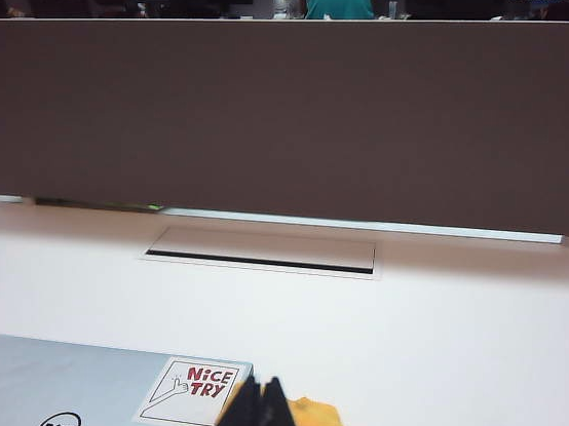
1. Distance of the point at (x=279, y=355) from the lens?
22.0 in
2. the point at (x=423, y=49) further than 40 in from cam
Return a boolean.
False
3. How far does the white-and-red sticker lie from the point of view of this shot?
19.4 in
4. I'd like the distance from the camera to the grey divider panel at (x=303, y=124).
29.2 in
